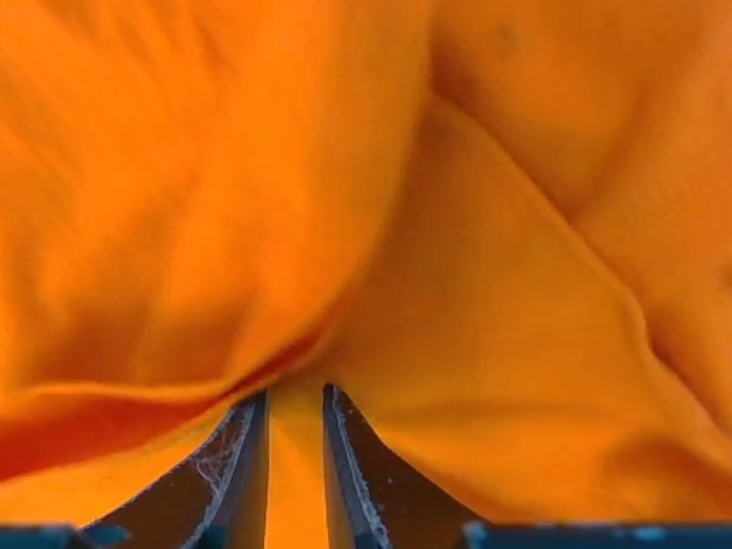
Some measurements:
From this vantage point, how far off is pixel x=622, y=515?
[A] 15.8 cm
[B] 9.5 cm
A
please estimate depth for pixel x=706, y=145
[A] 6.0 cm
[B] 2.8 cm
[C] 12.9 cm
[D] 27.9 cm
C
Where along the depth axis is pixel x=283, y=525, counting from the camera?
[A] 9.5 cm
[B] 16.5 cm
B
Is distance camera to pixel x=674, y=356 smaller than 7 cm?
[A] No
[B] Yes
A
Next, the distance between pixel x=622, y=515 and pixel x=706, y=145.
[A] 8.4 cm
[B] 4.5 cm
A
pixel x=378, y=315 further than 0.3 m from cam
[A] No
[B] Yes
A
